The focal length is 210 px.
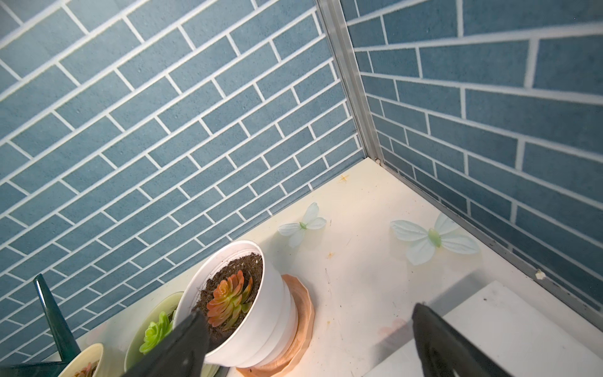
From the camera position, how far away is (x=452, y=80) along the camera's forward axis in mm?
239

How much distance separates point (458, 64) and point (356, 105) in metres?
0.248

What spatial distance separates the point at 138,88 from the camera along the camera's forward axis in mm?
368

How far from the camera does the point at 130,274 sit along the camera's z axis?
531 millimetres

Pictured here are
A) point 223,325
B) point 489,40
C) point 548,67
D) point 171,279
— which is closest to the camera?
point 548,67

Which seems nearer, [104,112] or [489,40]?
[489,40]

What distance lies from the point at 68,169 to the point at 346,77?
0.557m

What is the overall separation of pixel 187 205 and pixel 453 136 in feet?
1.713

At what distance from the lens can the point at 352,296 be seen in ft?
0.993

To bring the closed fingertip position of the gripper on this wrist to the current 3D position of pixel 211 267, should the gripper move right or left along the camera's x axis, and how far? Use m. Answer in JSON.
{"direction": "left", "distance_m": 0.136}

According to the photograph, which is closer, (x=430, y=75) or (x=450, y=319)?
(x=450, y=319)

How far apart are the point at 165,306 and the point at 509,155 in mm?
486

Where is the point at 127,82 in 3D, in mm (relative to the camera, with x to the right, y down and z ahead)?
(-302, -180, 361)

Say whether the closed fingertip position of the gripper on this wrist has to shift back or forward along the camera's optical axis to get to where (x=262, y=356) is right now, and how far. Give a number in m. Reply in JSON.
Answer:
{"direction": "forward", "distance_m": 0.150}

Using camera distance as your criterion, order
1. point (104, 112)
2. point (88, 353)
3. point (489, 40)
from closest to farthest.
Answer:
point (489, 40), point (88, 353), point (104, 112)

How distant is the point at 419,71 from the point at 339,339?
0.341 meters

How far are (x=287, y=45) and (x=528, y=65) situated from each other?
14.05 inches

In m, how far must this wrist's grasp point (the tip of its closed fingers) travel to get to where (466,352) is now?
0.058

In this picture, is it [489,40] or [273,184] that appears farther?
[273,184]

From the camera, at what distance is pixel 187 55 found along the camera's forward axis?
14.42 inches

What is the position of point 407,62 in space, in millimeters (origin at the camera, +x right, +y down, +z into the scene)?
(141, -169, 289)

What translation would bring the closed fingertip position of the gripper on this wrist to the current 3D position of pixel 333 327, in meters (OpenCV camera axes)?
(0.038, 0.115, 0.190)

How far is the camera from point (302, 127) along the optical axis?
1.575ft

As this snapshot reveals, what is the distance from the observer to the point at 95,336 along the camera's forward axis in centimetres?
53.4

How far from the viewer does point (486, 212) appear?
299 mm

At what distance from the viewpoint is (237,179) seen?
1.623 ft

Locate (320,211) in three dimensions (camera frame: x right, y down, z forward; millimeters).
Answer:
(34, 33, 461)
